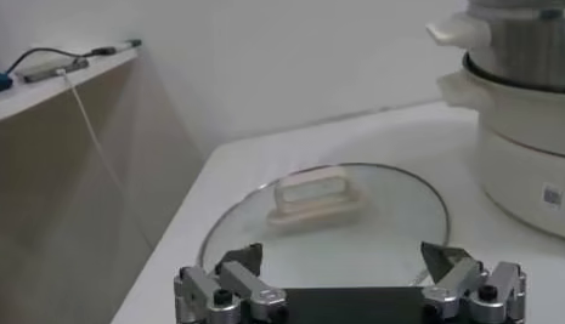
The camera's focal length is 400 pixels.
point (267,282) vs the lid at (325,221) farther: The lid at (325,221).
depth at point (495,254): 35cm.
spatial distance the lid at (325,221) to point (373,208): 6cm.
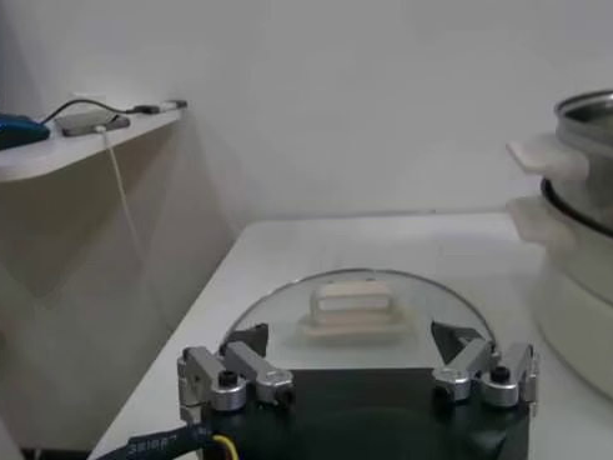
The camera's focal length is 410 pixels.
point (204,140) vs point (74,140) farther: Point (204,140).
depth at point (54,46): 72cm.
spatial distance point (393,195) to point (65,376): 92cm.
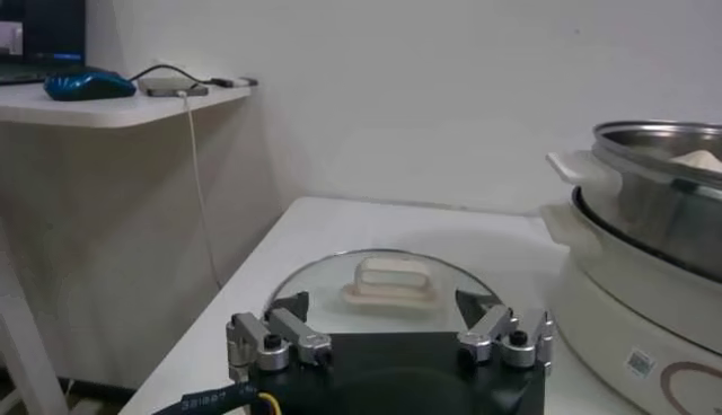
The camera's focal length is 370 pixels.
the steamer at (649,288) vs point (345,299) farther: Point (345,299).
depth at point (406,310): 44cm.
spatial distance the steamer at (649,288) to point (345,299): 28cm.
